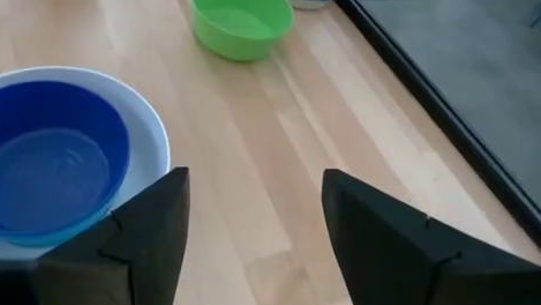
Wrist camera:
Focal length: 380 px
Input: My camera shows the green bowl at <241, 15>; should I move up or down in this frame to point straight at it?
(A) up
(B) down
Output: A
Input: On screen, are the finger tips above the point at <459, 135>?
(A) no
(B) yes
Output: A
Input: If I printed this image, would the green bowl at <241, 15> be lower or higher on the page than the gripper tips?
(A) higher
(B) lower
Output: A
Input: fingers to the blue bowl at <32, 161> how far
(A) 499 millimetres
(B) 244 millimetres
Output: B
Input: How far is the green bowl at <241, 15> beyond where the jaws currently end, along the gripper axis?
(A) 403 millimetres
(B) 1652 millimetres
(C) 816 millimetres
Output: A
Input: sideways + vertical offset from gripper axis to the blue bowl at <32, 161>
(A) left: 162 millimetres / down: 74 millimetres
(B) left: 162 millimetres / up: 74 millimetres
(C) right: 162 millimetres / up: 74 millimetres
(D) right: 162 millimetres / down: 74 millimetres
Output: A
